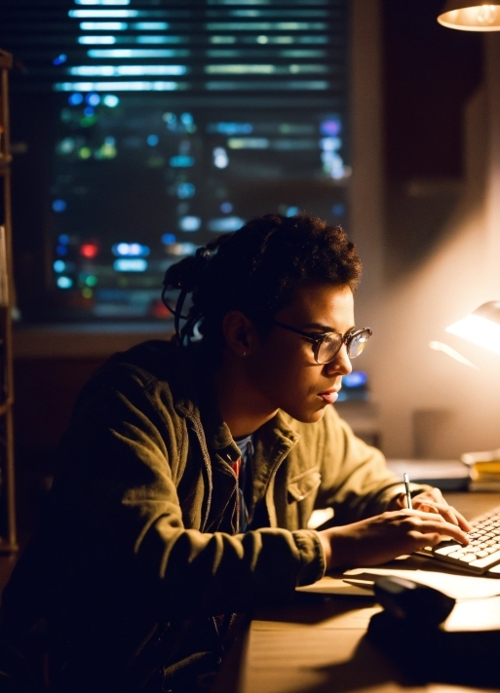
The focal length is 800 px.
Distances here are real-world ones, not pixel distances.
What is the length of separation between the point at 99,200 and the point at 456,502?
6.97ft

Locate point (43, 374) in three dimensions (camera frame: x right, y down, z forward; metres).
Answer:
(-0.76, 0.10, 2.96)

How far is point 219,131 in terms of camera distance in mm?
3300

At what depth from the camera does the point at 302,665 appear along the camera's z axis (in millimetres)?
1076

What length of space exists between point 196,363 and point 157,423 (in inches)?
9.6

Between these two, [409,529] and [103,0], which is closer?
[409,529]

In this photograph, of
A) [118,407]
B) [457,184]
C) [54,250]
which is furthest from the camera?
[54,250]

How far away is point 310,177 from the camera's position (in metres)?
3.15

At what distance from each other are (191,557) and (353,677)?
11.1 inches

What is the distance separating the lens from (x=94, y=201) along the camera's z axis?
3343mm

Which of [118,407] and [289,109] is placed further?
[289,109]

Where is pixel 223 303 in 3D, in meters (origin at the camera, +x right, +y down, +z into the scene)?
(-0.05, -0.08, 1.55)

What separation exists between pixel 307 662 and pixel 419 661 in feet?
0.50

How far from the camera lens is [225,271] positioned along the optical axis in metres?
1.54

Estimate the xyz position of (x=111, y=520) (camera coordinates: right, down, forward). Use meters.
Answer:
(-0.21, 0.26, 1.20)

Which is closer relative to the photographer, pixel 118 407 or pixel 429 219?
pixel 118 407

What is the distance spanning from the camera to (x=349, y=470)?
1.75m

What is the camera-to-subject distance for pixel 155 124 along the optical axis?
130 inches

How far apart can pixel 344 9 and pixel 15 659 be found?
2778 millimetres

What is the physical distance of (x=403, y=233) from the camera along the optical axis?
10.2ft

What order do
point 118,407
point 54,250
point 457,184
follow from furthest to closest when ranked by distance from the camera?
1. point 54,250
2. point 457,184
3. point 118,407

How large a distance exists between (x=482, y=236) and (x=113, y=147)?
154 centimetres

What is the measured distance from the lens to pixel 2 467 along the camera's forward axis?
7.72ft
